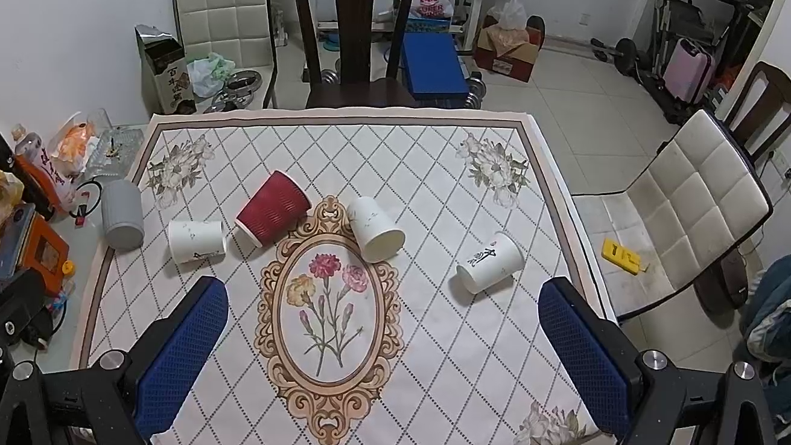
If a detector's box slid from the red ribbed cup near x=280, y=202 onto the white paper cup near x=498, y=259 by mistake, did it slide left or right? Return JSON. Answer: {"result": "right"}
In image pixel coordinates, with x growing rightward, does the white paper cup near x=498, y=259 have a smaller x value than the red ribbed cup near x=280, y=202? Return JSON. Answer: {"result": "no"}
